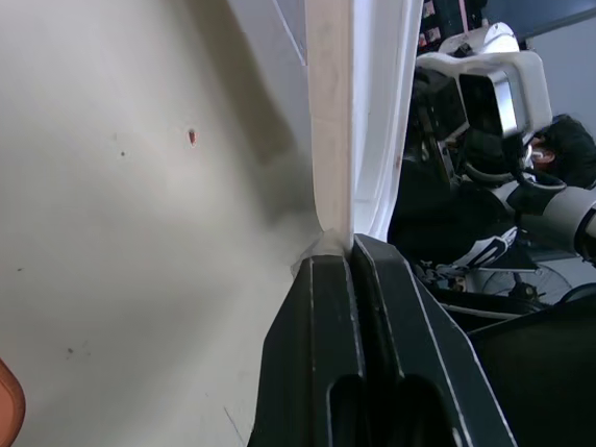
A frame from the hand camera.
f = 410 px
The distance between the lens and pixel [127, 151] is 159 mm.
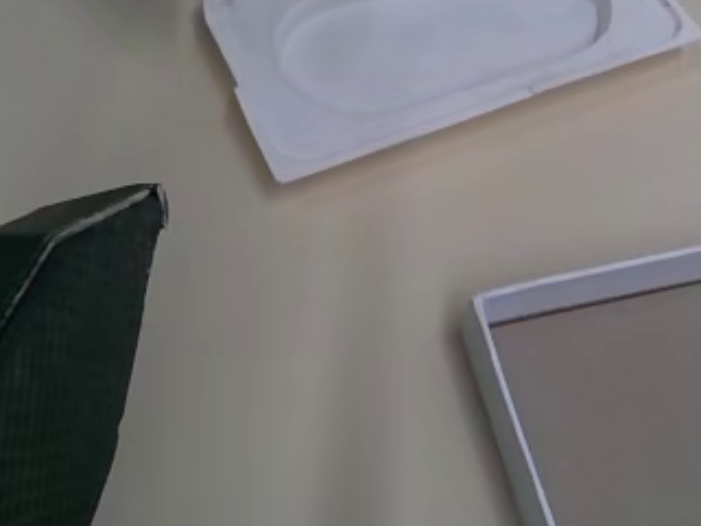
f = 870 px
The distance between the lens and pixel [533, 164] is 297 mm.
